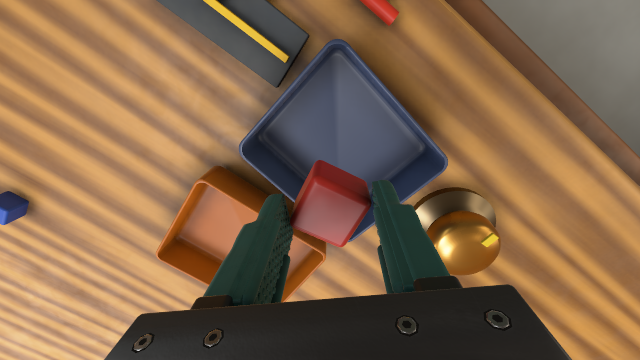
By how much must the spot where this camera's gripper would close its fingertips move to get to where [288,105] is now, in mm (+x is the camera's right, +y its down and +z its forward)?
(-46, -110, 173)

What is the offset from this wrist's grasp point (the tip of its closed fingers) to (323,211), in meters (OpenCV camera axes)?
(-0.004, 0.000, -0.013)

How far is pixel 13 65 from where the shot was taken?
330mm

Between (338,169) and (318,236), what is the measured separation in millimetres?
41

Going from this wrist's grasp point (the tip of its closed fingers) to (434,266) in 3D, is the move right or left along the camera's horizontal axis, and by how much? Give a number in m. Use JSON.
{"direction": "right", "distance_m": 0.029}

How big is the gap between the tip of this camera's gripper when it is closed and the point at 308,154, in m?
0.206

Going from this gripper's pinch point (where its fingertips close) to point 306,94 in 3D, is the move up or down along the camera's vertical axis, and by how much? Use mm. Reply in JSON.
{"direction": "up", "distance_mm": 122}

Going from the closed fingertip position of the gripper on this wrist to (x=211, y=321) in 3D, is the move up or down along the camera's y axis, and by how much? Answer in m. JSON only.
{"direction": "down", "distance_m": 0.018}

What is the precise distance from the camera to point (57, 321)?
21.04 inches

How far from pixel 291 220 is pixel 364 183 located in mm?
48

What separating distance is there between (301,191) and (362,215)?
3.9 cm

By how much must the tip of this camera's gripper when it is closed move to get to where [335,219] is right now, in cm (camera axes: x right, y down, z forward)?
(0.2, 0.5, -1.1)

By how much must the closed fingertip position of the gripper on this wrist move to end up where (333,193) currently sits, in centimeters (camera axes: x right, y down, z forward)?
(0.1, -1.0, -1.8)

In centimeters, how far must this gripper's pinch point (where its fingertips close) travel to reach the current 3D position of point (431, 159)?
20.9

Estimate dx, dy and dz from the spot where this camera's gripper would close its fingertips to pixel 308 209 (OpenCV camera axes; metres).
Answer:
(-0.012, -0.001, -0.013)

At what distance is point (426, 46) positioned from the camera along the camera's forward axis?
0.296m

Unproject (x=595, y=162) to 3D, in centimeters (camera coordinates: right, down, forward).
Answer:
(36.0, -2.3, 34.0)

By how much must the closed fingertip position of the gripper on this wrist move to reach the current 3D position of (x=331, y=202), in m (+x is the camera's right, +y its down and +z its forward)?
(0.000, -0.005, -0.015)

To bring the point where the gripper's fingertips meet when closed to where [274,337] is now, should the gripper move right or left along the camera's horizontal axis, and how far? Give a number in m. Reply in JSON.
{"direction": "left", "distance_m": 0.016}

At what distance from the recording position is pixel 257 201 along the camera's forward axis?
0.353 meters
